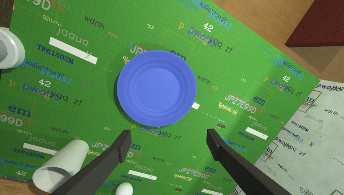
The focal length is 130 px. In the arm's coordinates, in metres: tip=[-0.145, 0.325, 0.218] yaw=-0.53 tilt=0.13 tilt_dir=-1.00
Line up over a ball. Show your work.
Ball: at (125, 189)
Where the gripper would land: (157, 79)
Error right in the picture ≈ -0.121 m
Error up in the picture ≈ -0.356 m
Picture right, in the arm's axes = (cos(yaw), sin(yaw)) = (cos(-0.53), sin(-0.53)) = (0.863, -0.506)
Picture up, in the arm's axes = (-sin(yaw), cos(yaw)) = (0.506, 0.863)
Move = error right · picture right + error up · picture up = -0.121 · (0.863, -0.506) + (-0.356) · (0.506, 0.863) = (-0.285, -0.246) m
New position = tip + move = (-0.145, 0.325) + (-0.285, -0.246) = (-0.430, 0.079) m
Distance to move = √((-0.285)² + (-0.246)²) = 0.376 m
Lined up before moving (within 0.02 m)? 0.376 ≥ 0.02, so no
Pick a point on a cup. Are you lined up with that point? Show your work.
Cup: at (64, 161)
Where the gripper would land: (157, 79)
Error right in the picture ≈ -0.230 m
Error up in the picture ≈ -0.172 m
Picture right, in the arm's axes = (cos(yaw), sin(yaw)) = (cos(-0.53), sin(-0.53)) = (0.863, -0.506)
Picture up, in the arm's axes = (-sin(yaw), cos(yaw)) = (0.506, 0.863)
Move = error right · picture right + error up · picture up = -0.230 · (0.863, -0.506) + (-0.172) · (0.506, 0.863) = (-0.286, -0.032) m
New position = tip + move = (-0.145, 0.325) + (-0.286, -0.032) = (-0.431, 0.293) m
Distance to move = √((-0.286)² + (-0.032)²) = 0.288 m
Lined up (within 0.02 m)? 0.288 ≥ 0.02, so no
